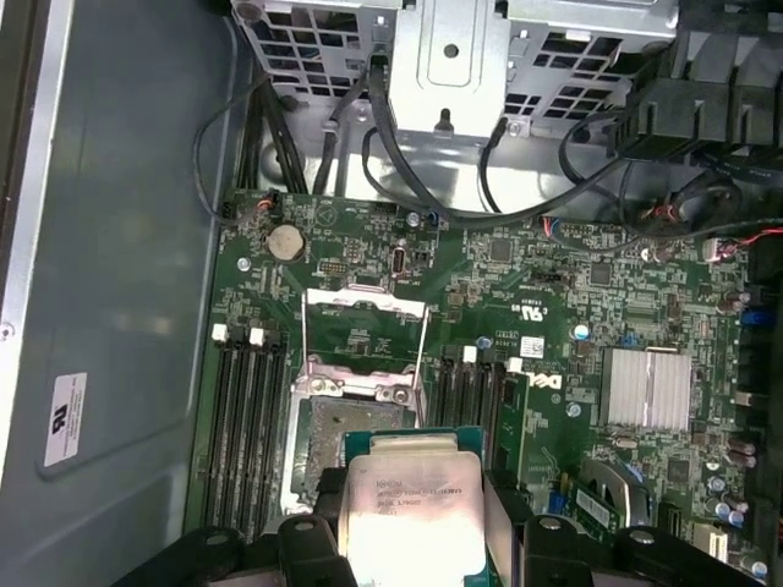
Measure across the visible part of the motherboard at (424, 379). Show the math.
Real size: about 30.0 cm
Edges: (203, 361), (735, 406)
Apparent size = sqrt((735 - 203)^2 + (406 - 361)^2) = 534 px
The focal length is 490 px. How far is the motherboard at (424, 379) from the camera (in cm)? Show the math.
Distance from the camera = focal length * real size / apparent size = 490 * 30.0 / 534 = 27.5 cm
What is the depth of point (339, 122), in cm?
29.8
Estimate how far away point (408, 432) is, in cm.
16.5
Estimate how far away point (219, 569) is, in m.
0.095
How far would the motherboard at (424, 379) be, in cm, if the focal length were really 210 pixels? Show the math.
Distance from the camera = focal length * real size / apparent size = 210 * 30.0 / 534 = 11.8 cm
